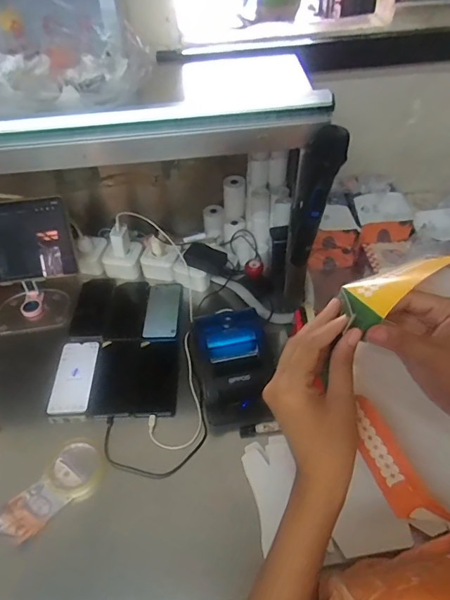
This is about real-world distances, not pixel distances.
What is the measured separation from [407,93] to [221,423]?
2.620 ft

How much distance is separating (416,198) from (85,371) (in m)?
0.82

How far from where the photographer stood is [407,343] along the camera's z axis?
1.115 feet

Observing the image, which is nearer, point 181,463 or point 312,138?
point 312,138

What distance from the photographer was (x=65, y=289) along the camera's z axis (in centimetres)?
95.2

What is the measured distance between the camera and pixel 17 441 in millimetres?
776

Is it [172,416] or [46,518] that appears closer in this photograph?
[46,518]

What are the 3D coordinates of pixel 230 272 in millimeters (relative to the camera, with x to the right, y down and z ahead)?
(10, -60, 935)

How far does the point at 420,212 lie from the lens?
951 millimetres

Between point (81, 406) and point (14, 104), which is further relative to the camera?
point (81, 406)

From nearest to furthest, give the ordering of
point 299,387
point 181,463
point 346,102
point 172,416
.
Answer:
point 299,387 < point 181,463 < point 172,416 < point 346,102

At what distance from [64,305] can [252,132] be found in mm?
603

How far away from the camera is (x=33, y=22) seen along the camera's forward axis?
66.8cm

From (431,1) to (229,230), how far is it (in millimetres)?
554

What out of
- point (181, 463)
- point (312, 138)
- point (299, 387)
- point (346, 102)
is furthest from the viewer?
point (346, 102)

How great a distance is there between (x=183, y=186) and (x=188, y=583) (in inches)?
31.04

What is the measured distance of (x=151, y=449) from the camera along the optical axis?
2.224 ft

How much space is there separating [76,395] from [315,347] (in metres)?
0.56

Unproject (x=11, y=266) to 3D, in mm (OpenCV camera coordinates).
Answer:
(-455, -71, 879)

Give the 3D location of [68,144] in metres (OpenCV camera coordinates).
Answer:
(-0.226, -0.223, 0.604)

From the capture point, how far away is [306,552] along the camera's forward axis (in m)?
0.33

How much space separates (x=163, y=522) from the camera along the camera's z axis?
0.65 metres

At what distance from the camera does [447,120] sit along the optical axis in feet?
3.30
